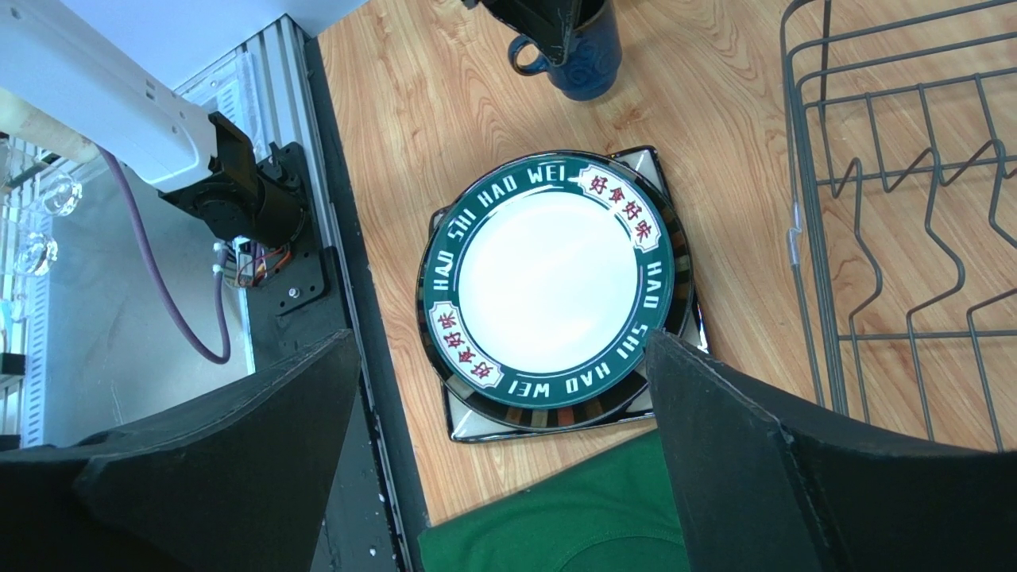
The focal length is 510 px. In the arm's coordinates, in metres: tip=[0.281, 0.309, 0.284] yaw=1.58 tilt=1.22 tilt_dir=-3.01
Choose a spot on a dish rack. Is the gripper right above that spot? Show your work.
Dish rack: at (899, 76)
Going straight down, the gripper lands at: (614, 406)
Offset right in the picture ≈ 0.222 m
Offset up in the picture ≈ 0.230 m
Picture right, in the arm's axes = (cos(yaw), sin(yaw)) = (cos(1.58), sin(1.58)) = (-0.009, 1.000)
Picture up, in the arm's axes = (-sin(yaw), cos(yaw)) = (-1.000, -0.009)
Move = offset right · picture right + offset up · picture up = 0.222 · (-0.009, 1.000) + 0.230 · (-1.000, -0.009) = (-0.232, 0.220) m
New position = tip + move = (0.281, 0.309) + (-0.232, 0.220) = (0.049, 0.529) m
Length of the move = √((-0.232)² + 0.220²) = 0.320 m
Lined up (within 0.02 m)? 0.320 ≥ 0.02, so no
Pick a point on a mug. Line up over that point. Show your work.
Mug: at (584, 76)
Going straight down, the gripper lands at: (614, 406)
Offset right in the picture ≈ -0.002 m
Offset up in the picture ≈ 0.261 m
Picture right, in the arm's axes = (cos(yaw), sin(yaw)) = (cos(1.58), sin(1.58)) = (-0.009, 1.000)
Picture up, in the arm's axes = (-sin(yaw), cos(yaw)) = (-1.000, -0.009)
Move = offset right · picture right + offset up · picture up = -0.002 · (-0.009, 1.000) + 0.261 · (-1.000, -0.009) = (-0.261, -0.004) m
New position = tip + move = (0.281, 0.309) + (-0.261, -0.004) = (0.020, 0.305) m
Length of the move = √((-0.261)² + (-0.004)²) = 0.261 m
Lined up to begin with (within 0.02 m)? 0.261 ≥ 0.02, so no
